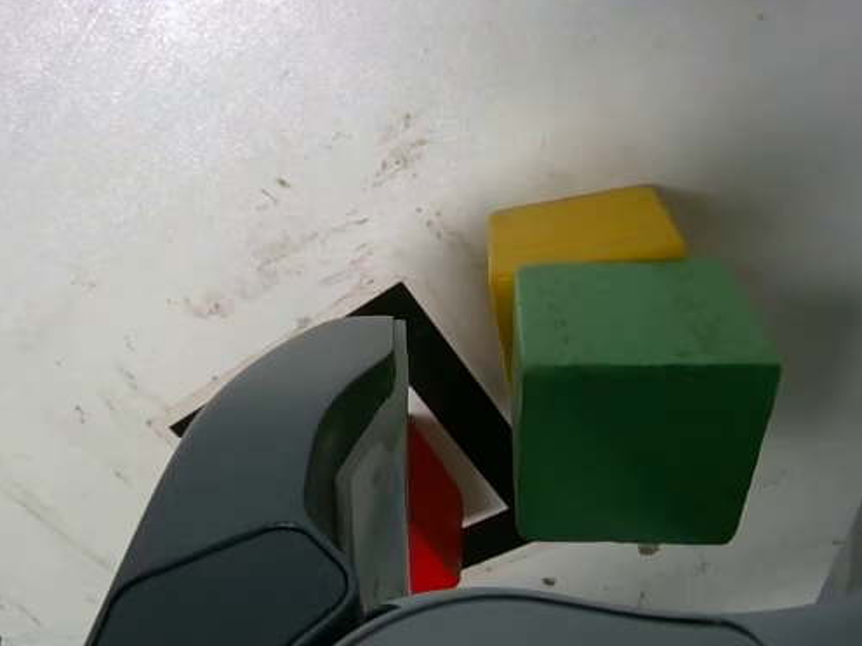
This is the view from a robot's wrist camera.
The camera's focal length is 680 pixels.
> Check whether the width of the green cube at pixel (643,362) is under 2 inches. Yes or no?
Yes
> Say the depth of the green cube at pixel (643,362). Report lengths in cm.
10.7
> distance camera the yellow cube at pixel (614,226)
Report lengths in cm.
14.8
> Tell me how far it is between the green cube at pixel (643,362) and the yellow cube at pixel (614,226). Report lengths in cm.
5.3
